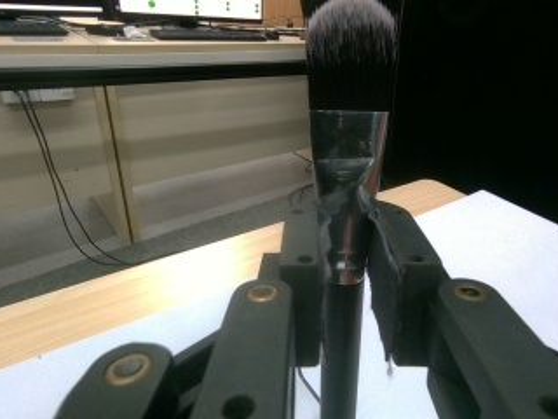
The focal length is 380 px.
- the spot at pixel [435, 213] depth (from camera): 20 in
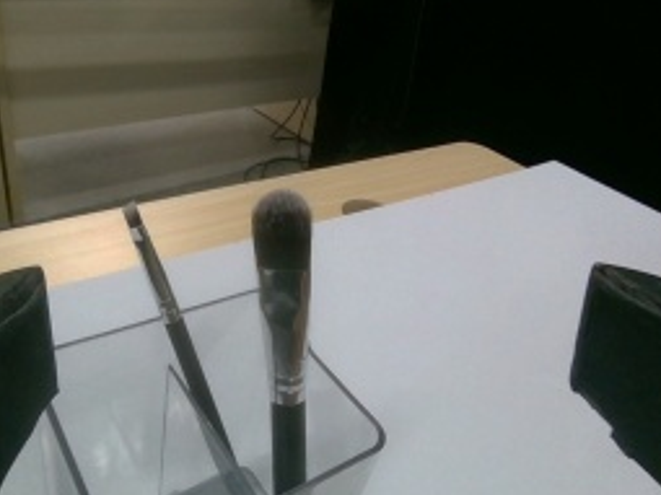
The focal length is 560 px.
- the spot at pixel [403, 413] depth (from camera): 11 in
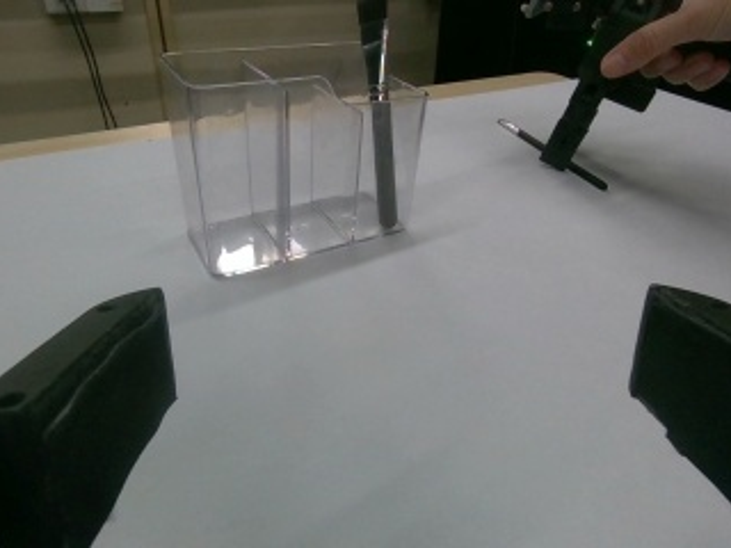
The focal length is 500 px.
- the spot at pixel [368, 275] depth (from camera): 11 in
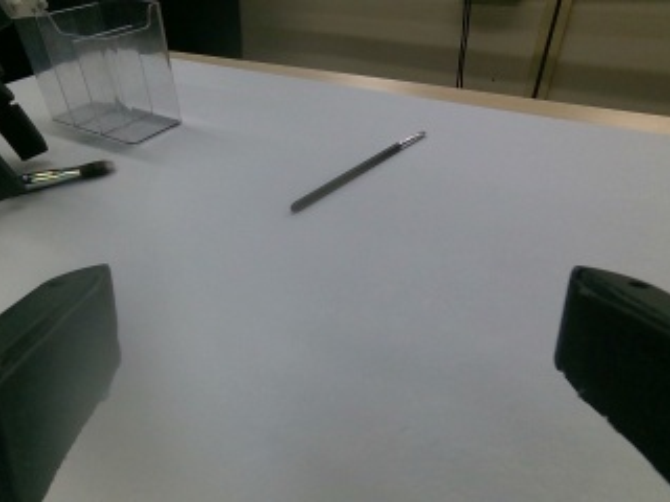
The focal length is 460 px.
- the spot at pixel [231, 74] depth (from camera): 20 in
